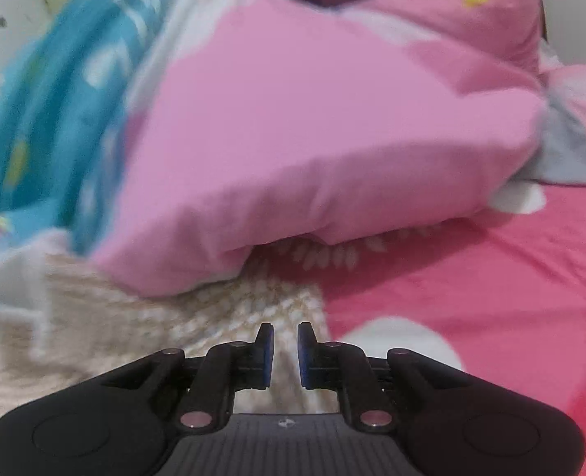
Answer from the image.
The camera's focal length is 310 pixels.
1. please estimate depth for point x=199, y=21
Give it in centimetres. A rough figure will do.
25cm
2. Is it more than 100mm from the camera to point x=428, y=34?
yes
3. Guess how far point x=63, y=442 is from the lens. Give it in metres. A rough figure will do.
0.04m
